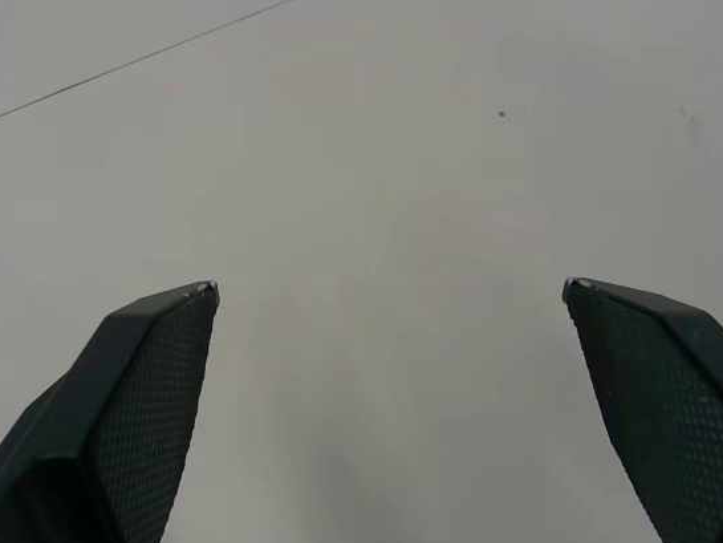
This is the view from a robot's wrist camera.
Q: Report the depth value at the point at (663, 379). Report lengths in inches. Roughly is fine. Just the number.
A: 3
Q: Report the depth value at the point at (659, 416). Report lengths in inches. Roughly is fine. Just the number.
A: 3
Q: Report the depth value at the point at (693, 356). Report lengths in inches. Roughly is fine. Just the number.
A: 3
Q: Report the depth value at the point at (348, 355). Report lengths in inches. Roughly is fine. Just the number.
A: 6
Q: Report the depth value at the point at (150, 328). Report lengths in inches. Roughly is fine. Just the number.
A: 3
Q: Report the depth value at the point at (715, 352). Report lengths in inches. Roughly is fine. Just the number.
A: 3
